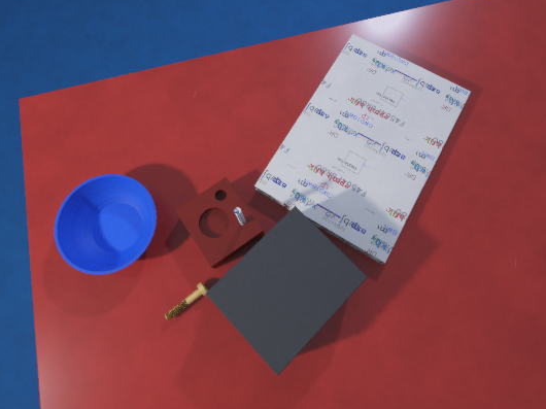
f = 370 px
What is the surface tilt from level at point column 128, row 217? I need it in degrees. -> Around 0°.
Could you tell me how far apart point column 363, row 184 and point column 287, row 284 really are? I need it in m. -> Around 0.15 metres.
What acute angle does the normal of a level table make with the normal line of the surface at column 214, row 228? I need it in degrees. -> Around 0°.
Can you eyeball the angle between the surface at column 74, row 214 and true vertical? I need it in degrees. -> Around 34°.
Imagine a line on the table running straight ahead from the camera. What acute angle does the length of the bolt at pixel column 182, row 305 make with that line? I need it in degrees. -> Around 54°.
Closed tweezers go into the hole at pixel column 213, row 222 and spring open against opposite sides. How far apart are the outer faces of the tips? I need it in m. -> Around 0.03 metres.
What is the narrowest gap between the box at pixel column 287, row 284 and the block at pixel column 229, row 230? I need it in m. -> Around 0.01 metres.
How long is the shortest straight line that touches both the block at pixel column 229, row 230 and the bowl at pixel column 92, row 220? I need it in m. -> Around 0.02 metres.
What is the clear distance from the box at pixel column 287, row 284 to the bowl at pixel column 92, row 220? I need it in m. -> Around 0.08 metres.
